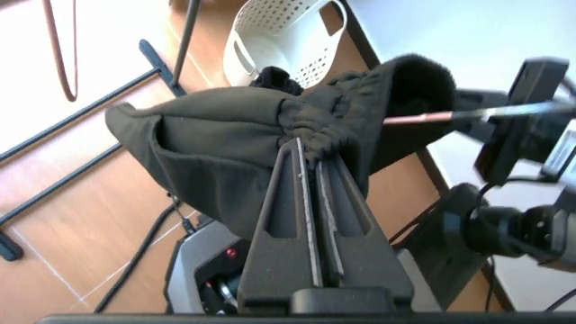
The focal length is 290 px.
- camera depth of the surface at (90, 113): 41.5 inches.
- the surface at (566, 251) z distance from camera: 15.2 inches.
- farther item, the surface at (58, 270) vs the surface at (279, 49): The surface at (279, 49).
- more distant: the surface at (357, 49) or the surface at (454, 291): The surface at (357, 49).
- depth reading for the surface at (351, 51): 59.5 inches.
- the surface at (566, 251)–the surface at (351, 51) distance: 52.1 inches.
